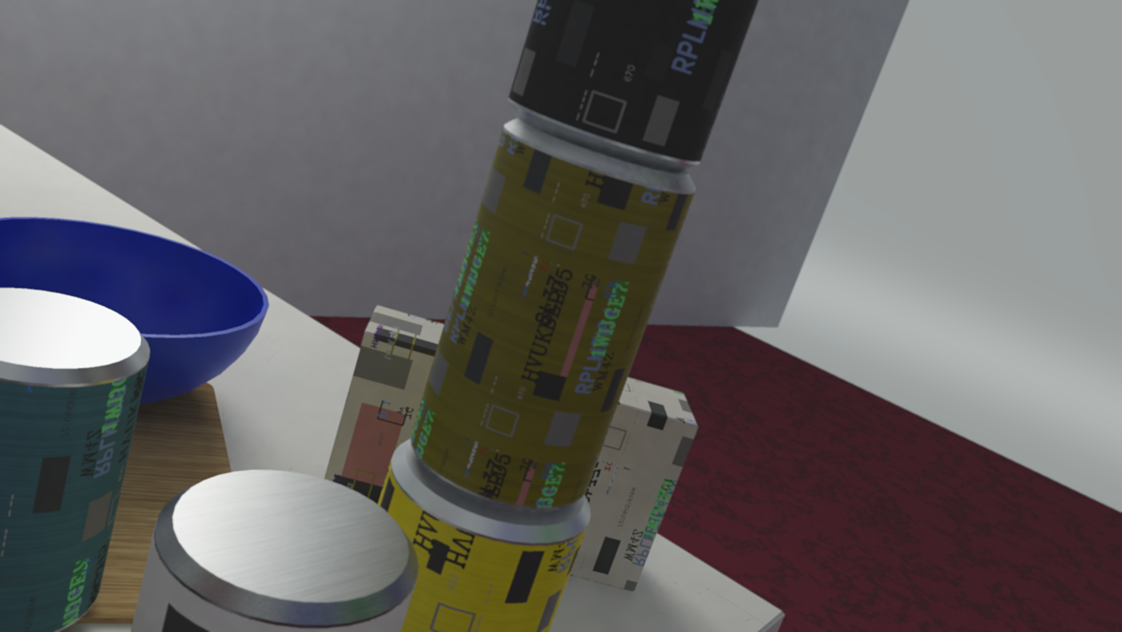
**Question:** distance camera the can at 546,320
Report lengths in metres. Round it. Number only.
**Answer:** 0.3

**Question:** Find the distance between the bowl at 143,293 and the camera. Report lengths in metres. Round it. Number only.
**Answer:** 0.6

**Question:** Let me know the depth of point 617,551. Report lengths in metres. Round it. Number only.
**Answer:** 0.5

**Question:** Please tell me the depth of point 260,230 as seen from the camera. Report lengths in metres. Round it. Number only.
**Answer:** 3.1

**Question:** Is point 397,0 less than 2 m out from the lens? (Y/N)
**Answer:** N

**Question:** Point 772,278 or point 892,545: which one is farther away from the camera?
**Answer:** point 772,278

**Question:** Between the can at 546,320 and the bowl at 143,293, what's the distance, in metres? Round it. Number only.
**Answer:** 0.4

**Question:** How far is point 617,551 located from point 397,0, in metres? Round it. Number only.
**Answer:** 2.8

